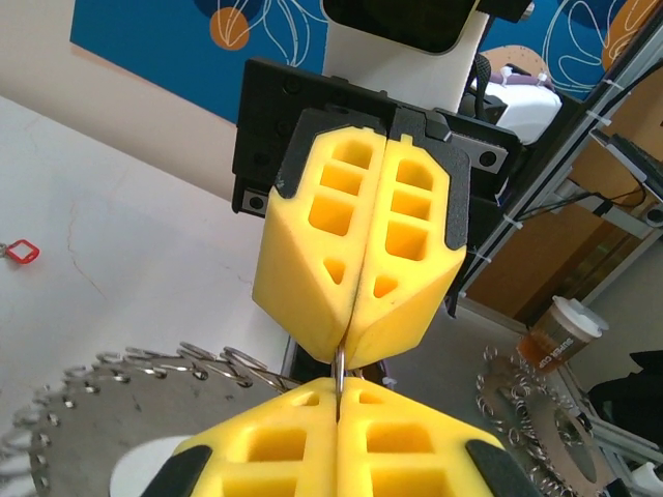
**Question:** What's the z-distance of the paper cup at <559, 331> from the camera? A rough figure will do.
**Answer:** About 0.71 meters from the camera.

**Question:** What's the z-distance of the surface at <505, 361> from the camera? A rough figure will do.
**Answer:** About 0.72 meters from the camera.

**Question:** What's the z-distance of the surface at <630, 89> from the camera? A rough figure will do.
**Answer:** About 0.59 meters from the camera.

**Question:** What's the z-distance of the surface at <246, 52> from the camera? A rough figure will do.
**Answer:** About 0.64 meters from the camera.

